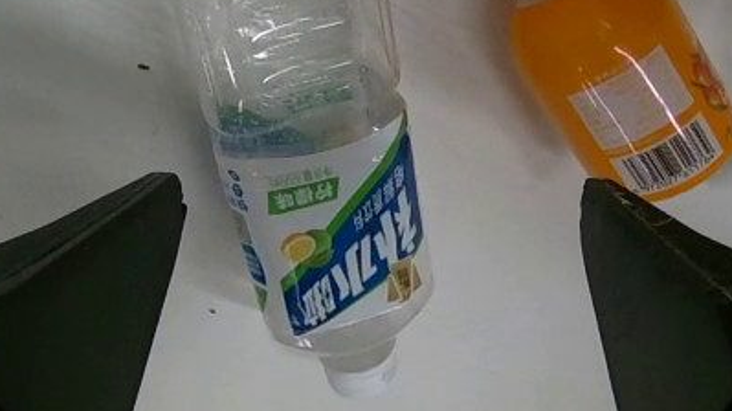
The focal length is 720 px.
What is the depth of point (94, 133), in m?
0.256
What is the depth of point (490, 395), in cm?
38.4
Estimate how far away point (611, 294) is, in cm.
12.7
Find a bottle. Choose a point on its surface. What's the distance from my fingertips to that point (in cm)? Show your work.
Where the fingertips would meet: at (376, 192), depth: about 14.9 cm
Bottle: at (610, 54), depth: about 24.8 cm
Ahead = object depth - fingertip depth = 24.8 - 14.9 = 9.9 cm
Right of the fingertips: about 7.7 cm
Down from the fingertips: about -3.7 cm
Total distance = sqrt(ahead^2 + right^2 + down^2) = sqrt(9.9^2 + 7.7^2 + (-3.7)^2) = 13.1 cm
